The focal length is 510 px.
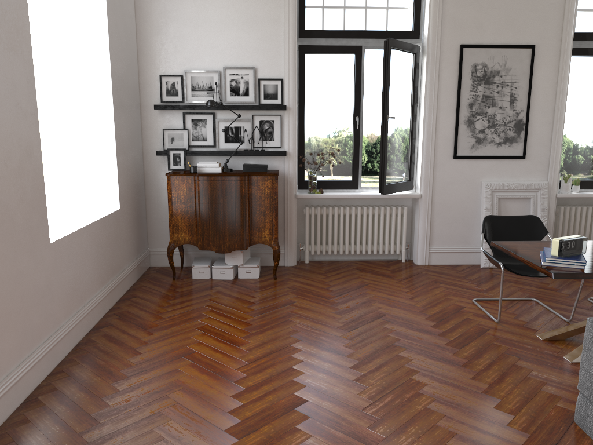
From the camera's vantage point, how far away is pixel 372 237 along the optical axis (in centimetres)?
674

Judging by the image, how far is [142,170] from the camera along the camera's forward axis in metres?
6.13

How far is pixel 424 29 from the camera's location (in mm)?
6185

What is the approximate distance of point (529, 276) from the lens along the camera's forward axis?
451 centimetres

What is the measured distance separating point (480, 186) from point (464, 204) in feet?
0.99

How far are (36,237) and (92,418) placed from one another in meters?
1.26

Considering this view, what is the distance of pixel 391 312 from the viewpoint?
4.82 metres

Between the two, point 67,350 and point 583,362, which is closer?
point 583,362

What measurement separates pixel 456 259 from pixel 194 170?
342 cm

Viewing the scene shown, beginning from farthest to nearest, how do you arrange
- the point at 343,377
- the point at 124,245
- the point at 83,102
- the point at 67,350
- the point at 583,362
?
1. the point at 124,245
2. the point at 83,102
3. the point at 67,350
4. the point at 343,377
5. the point at 583,362

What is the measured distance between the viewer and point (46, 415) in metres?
3.06

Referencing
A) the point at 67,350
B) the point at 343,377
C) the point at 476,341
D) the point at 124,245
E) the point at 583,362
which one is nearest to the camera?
the point at 583,362

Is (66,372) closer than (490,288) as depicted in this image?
Yes

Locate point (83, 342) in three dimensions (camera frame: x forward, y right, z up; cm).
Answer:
(411, -170, -87)

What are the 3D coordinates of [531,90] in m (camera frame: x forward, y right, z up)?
(6.12, 2.80, 1.71)

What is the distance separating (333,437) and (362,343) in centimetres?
131

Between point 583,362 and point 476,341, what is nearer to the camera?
point 583,362

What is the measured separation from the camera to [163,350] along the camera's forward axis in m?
3.96

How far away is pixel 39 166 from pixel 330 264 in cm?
384

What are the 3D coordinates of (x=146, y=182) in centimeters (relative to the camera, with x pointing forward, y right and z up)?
(620, -181, 61)

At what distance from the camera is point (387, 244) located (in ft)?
21.6

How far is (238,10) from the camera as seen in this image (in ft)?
19.2

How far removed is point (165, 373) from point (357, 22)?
15.4 feet
